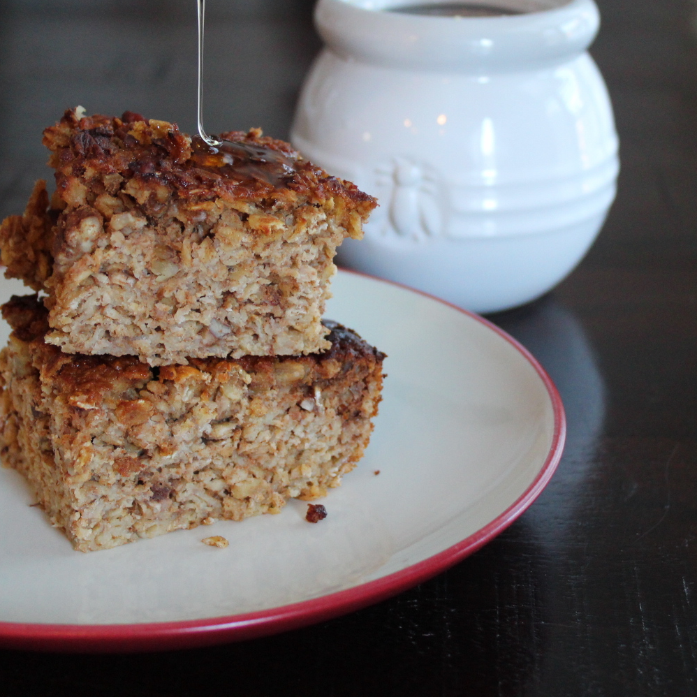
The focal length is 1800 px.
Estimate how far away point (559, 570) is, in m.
0.420
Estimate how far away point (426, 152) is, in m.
0.523
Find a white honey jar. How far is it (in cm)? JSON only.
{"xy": [463, 126], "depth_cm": 52.2}
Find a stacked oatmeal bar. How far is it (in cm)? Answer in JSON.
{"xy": [176, 332], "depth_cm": 44.8}
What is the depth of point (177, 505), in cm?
44.9
